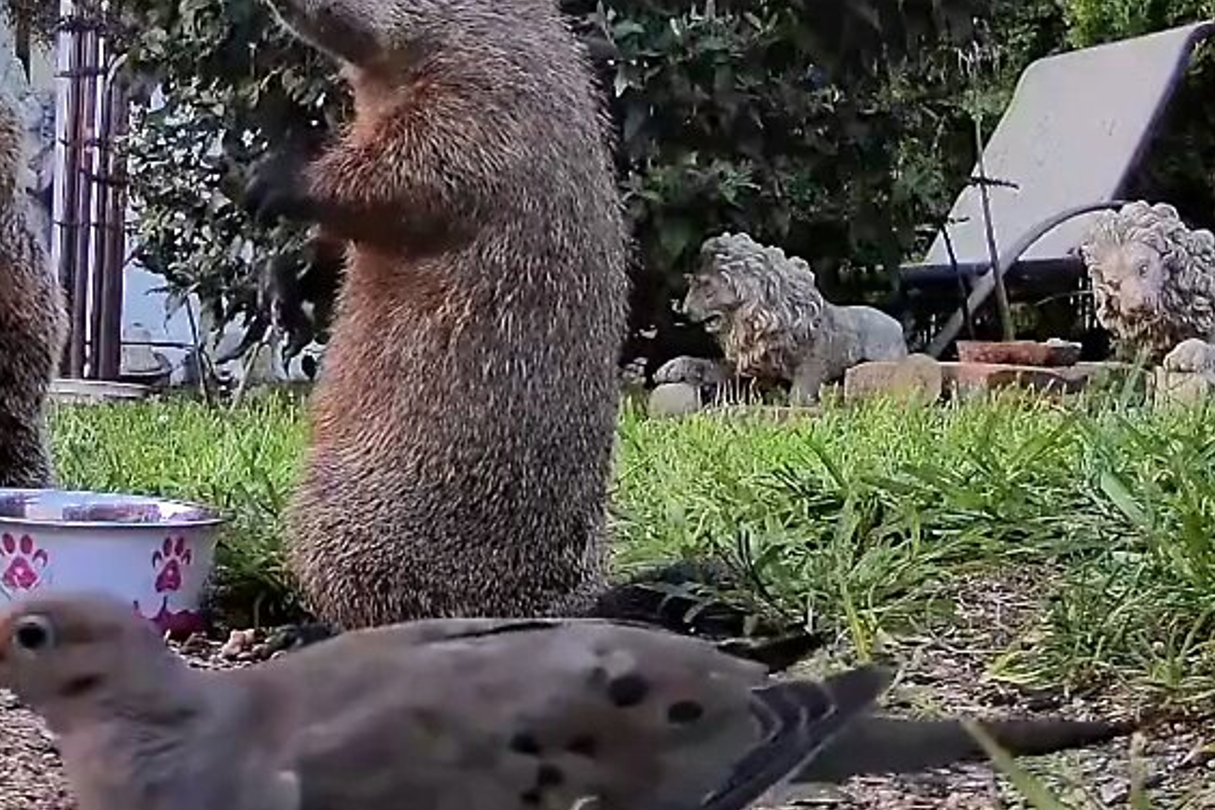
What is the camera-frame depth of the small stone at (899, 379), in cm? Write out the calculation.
Edges: (844, 377), (946, 379)
True size parallel to the image plane ≈ 24.8 cm
Apparent size = √((946 − 844)² + (379 − 377)²) = 102 px
Focal length ≈ 2260 px
Distance from the camera = focal length × true size ÷ apparent size = 2260 × 24.8 ÷ 102 = 549.5 cm
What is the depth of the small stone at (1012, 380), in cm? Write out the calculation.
Edges: (948, 384), (1081, 380)
True size parallel to the image plane ≈ 31.2 cm
Apparent size = √((1081 − 948)² + (384 − 380)²) = 133 px
Distance from the camera = focal length × true size ÷ apparent size = 2260 × 31.2 ÷ 133 = 530.2 cm
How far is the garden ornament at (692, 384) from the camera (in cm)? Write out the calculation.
Edges: (648, 396), (731, 371)
True size parallel to the image plane ≈ 22.1 cm
Apparent size = √((731 − 648)² + (396 − 371)²) = 87 px
Distance from the camera = focal length × true size ÷ apparent size = 2260 × 22.1 ÷ 87 = 574.1 cm
